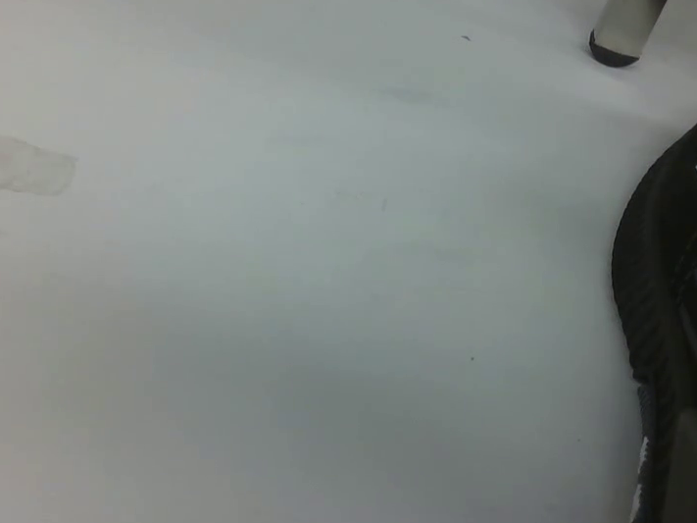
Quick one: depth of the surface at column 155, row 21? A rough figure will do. 0.33 meters
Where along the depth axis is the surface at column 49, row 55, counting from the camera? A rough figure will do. 0.30 meters
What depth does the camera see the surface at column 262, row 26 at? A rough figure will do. 0.34 meters
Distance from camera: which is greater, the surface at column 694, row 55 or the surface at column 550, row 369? the surface at column 694, row 55
